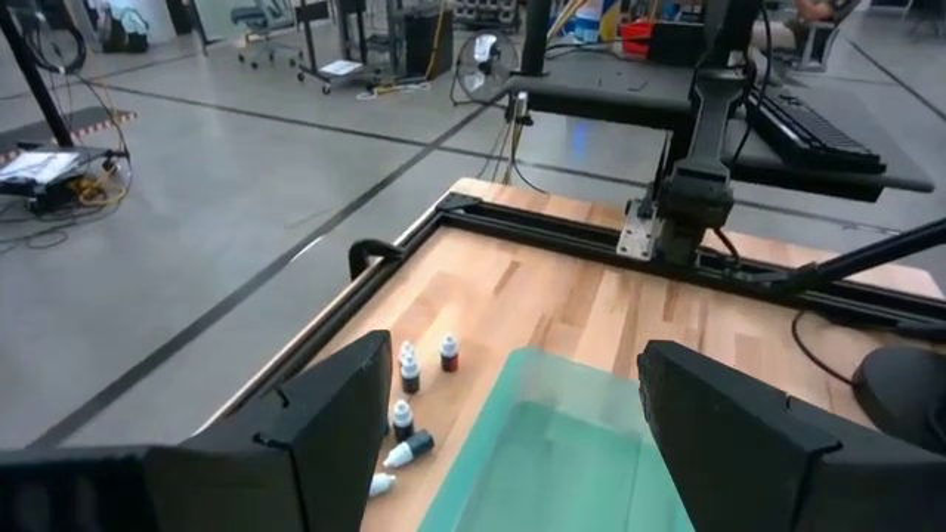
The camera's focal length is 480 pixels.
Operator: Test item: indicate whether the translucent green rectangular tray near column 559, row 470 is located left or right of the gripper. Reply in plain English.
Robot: For alignment with the translucent green rectangular tray near column 559, row 470, the direction of travel is right.
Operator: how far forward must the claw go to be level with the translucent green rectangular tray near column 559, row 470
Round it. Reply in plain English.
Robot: Depth-wise, along the approach, the translucent green rectangular tray near column 559, row 470 lies in front of the fingers by 0.25 metres.
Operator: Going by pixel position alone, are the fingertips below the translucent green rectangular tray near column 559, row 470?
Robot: No.
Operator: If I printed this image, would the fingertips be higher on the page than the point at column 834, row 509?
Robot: Yes.
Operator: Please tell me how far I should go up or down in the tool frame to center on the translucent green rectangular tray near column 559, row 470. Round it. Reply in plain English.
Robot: In end-effector coordinates, the vertical delta from the gripper's pointing axis to the translucent green rectangular tray near column 559, row 470 is 0.27 metres down.
